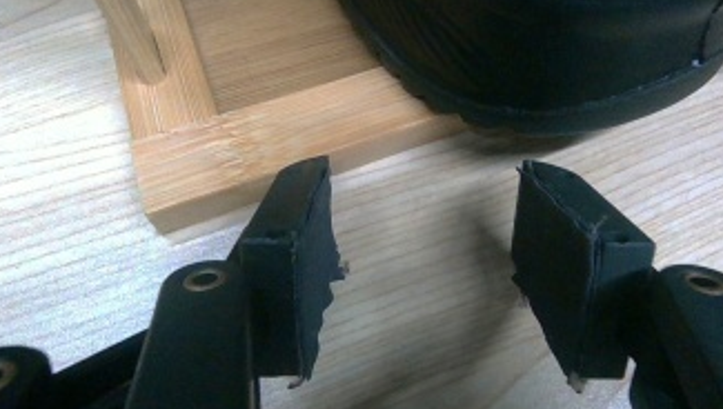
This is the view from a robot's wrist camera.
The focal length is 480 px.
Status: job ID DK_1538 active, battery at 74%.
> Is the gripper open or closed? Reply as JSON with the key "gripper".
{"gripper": "open"}
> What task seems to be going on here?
Handling a shoe at a wooden rack
> How far away does the point at (143,94) sit from the point where this was shot?
11.9 centimeters
> The point at (644,385) and the point at (96,36): which is further from the camera?
the point at (96,36)
> Which of the black shoe seen at (563,18) and the point at (332,32) is the camera farther from?
the point at (332,32)
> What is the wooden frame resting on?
A light wood-grain surface
> Which of these two is further from the camera: the point at (628,247), the point at (715,43)?
the point at (715,43)
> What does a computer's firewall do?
A firewall monitors network traffic and blocks connections that aren't allowed.
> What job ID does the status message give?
The job ID is DK_1538.
